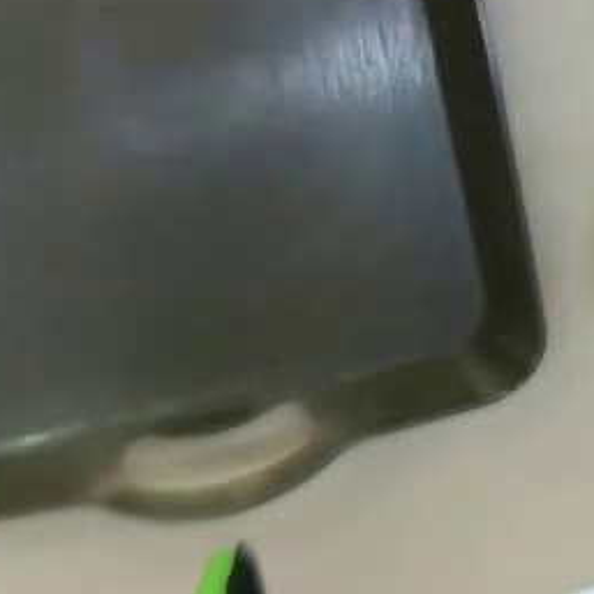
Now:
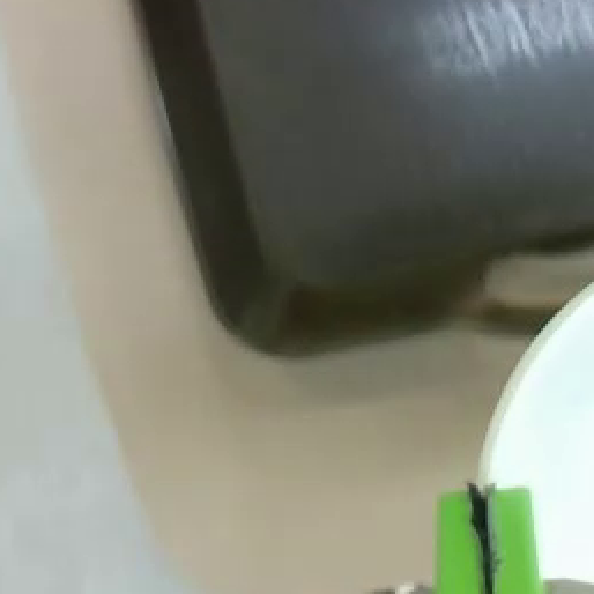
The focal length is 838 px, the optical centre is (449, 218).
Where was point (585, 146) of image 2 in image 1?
[206, 343]
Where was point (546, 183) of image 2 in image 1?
[173, 377]
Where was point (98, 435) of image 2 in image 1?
out of view
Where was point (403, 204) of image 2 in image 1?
[51, 396]
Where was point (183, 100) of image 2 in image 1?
out of view
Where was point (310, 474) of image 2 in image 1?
out of view
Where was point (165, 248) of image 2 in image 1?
out of view
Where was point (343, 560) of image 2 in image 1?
out of view
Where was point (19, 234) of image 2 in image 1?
out of view
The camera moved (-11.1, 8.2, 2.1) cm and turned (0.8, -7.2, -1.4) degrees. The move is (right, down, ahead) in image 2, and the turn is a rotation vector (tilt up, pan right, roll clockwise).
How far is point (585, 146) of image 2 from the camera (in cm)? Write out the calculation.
Match in image 1: (206, 343)
Lens distortion: too large to triangulate
Depth by eye ≈ 32.0 cm
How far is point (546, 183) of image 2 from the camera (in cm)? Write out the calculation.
Match in image 1: (173, 377)
Lens distortion: too large to triangulate
Depth by eye ≈ 32.3 cm
